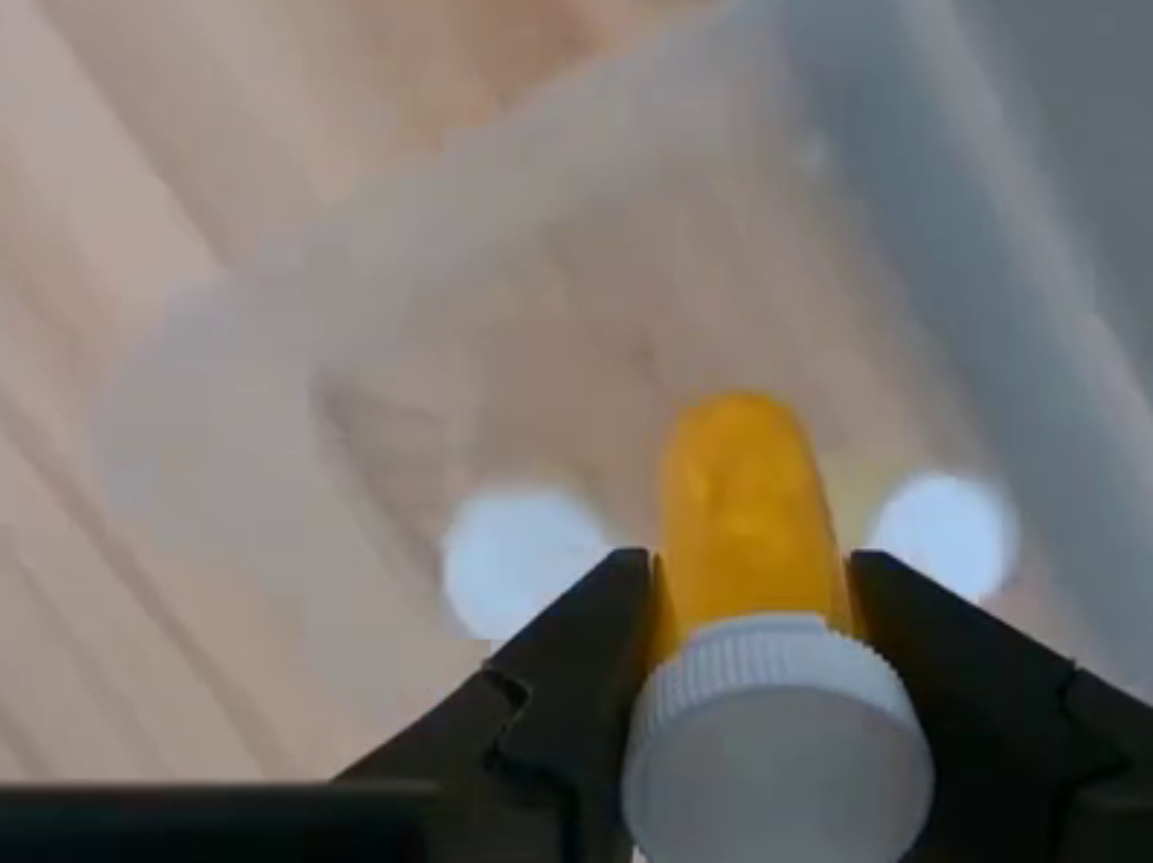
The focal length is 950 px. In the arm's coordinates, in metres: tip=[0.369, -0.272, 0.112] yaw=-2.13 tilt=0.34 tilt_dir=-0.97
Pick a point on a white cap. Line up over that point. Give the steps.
White cap: pixel (771, 751)
Spot straight below the gripper: (762, 581)
Error right in the picture ≈ -0.007 m
Error up in the picture ≈ -0.007 m
Picture right, in the arm's axes = (cos(yaw), sin(yaw)) = (cos(-2.13), sin(-2.13)) = (-0.531, -0.848)
Picture up, in the arm's axes = (-sin(yaw), cos(yaw)) = (0.848, -0.531)
Move = error right · picture right + error up · picture up = -0.007 · (-0.531, -0.848) + (-0.007) · (0.848, -0.531) = (-0.002, 0.010) m
New position = tip + move = (0.369, -0.272) + (-0.002, 0.010) = (0.367, -0.262) m
Length of the move = √((-0.002)² + 0.010²) = 0.010 m
Lined up to begin with (within 0.02 m)? 0.010 < 0.02, so yes
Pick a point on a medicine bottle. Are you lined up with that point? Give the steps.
Medicine bottle: pixel (742, 509)
Spot straight below the gripper: (762, 581)
Error right in the picture ≈ -0.003 m
Error up in the picture ≈ 0.009 m
Picture right, in the arm's axes = (cos(yaw), sin(yaw)) = (cos(-2.13), sin(-2.13)) = (-0.531, -0.848)
Picture up, in the arm's axes = (-sin(yaw), cos(yaw)) = (0.848, -0.531)
Move = error right · picture right + error up · picture up = -0.003 · (-0.531, -0.848) + 0.009 · (0.848, -0.531) = (0.009, -0.002) m
New position = tip + move = (0.369, -0.272) + (0.009, -0.002) = (0.378, -0.274) m
Length of the move = √(0.009² + (-0.002)²) = 0.009 m
Lined up (within 0.02 m)? 0.009 < 0.02, so yes
